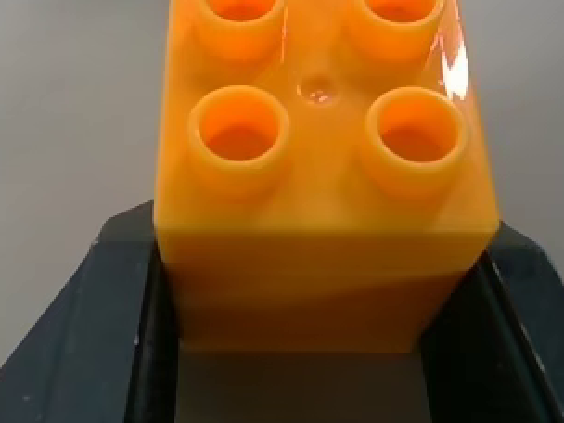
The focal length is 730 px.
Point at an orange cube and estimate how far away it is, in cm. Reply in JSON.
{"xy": [327, 210], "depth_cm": 7.0}
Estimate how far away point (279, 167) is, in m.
0.070
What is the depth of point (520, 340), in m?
0.067
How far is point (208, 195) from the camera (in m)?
0.071
